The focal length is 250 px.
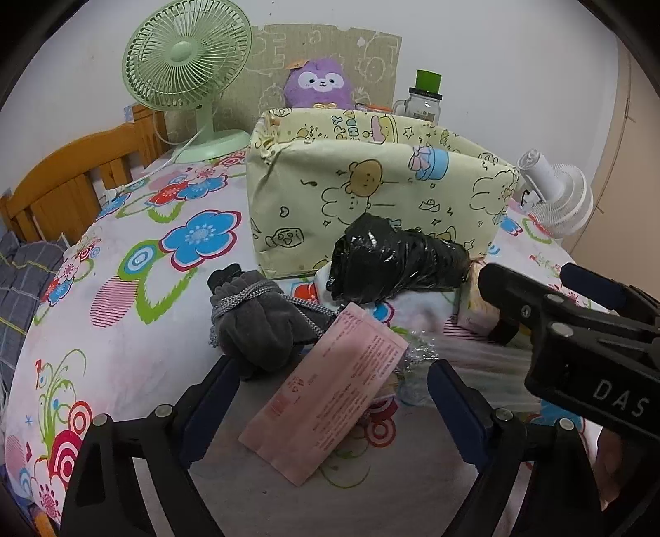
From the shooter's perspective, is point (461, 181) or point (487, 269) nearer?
point (487, 269)

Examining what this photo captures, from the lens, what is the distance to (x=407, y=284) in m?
0.148

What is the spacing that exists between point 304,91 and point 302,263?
0.420 m

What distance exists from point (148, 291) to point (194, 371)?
0.090 metres

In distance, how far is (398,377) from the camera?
0.449 ft

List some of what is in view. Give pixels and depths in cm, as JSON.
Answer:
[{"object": "pink paper packet", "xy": [330, 397], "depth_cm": 11.1}, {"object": "grey drawstring pouch", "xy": [256, 326], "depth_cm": 11.8}]

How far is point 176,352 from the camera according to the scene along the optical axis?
135 millimetres

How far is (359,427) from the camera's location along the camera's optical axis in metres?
0.117

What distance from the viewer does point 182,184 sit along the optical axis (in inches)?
11.84

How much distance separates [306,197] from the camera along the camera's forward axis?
0.132 m

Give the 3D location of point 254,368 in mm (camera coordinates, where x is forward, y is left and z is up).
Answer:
(116, 39, -39)

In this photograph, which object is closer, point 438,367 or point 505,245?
point 438,367

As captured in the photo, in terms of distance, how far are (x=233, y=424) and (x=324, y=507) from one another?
0.063 meters

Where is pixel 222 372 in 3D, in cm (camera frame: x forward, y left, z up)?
(9.1, 4.4, -3.4)

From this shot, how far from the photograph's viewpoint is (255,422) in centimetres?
10.6

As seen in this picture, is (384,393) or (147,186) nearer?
(384,393)

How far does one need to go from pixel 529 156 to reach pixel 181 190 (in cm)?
84.4

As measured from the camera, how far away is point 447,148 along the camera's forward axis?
218mm
